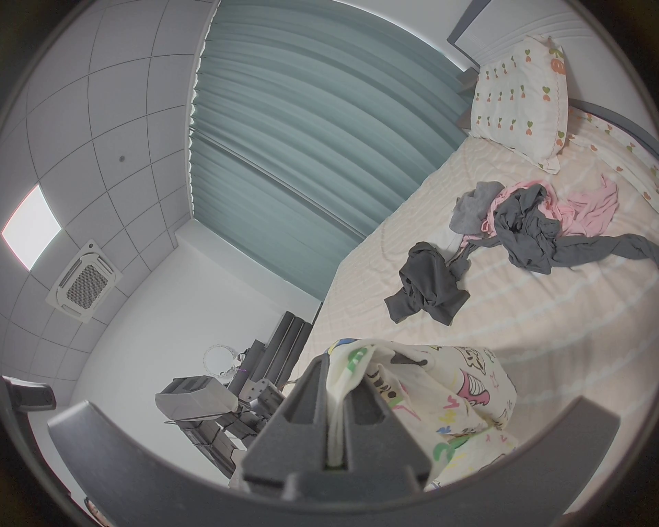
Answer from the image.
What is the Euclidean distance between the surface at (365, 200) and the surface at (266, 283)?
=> 2.09 metres
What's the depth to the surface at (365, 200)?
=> 1.60 metres
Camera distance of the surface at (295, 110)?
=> 1.19 metres
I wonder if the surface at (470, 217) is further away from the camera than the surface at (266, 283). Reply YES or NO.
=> NO
